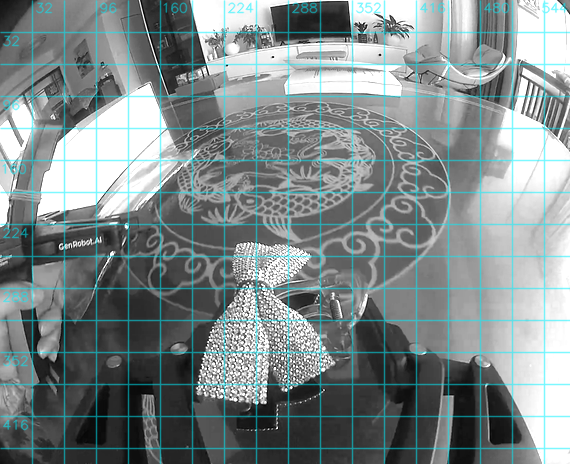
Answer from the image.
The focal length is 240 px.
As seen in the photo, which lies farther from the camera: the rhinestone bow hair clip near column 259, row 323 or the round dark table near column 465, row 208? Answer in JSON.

{"result": "round dark table"}

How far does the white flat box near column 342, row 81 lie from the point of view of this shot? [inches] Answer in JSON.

{"result_in": 13.1}

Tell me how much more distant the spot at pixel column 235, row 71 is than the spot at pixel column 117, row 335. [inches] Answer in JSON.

{"result_in": 91.7}

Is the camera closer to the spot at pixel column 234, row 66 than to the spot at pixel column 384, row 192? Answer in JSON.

{"result": false}

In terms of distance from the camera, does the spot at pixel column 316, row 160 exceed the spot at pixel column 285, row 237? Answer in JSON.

{"result": true}

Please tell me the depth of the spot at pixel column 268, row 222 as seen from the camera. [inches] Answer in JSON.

{"result_in": 6.5}

